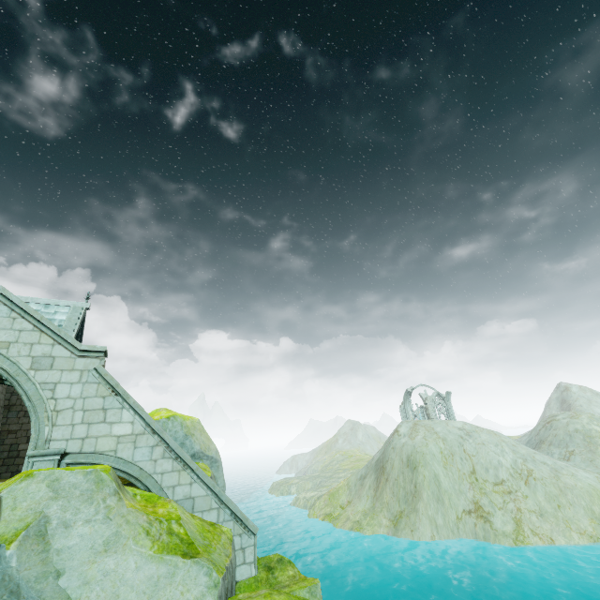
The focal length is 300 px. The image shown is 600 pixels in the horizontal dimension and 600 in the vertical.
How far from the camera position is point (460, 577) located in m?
21.6

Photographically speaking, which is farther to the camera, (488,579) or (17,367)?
(488,579)

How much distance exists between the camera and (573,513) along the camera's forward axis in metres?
21.9

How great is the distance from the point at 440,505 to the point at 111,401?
88.9ft

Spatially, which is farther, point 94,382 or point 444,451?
point 444,451

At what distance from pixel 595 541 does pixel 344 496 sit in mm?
20715

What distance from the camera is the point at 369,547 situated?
25.0m

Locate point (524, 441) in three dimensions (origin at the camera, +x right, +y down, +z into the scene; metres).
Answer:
(25.56, 16.06, 34.16)

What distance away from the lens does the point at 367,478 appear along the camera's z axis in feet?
106

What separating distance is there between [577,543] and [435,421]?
1248cm

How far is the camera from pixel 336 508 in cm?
3262

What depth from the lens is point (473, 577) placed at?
21.3 metres

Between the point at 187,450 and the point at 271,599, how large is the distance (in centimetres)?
710

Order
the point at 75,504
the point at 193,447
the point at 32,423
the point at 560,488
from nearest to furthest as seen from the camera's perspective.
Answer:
the point at 75,504 → the point at 32,423 → the point at 193,447 → the point at 560,488

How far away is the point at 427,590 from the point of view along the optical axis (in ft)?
68.3

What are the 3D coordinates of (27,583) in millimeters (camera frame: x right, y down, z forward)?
(-4684, 4878, 5160)

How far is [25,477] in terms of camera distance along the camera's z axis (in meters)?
6.33

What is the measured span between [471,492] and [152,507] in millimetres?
26846

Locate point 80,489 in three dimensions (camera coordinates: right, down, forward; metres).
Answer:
(-4.75, 4.10, 6.48)

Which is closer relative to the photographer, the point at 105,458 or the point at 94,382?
the point at 105,458

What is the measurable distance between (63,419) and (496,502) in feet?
97.6

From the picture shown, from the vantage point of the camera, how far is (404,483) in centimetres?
2744

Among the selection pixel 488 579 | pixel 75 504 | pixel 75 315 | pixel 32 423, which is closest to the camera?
pixel 75 504
